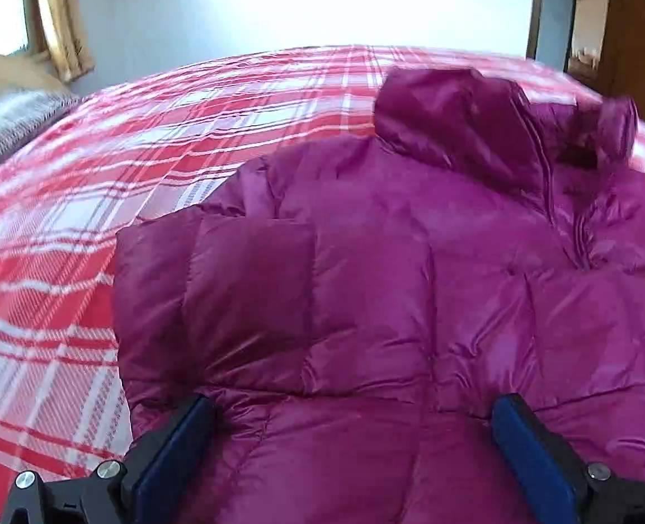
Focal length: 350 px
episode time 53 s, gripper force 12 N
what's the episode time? 53 s
From the camera, how far is pixel (375, 76) (centimeters)? Tell me briefly. Maybe 49.7 centimetres.
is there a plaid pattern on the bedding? Yes, the bedding is plaid.
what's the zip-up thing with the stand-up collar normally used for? It's worn to keep the upper body warm.
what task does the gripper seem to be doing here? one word Folding
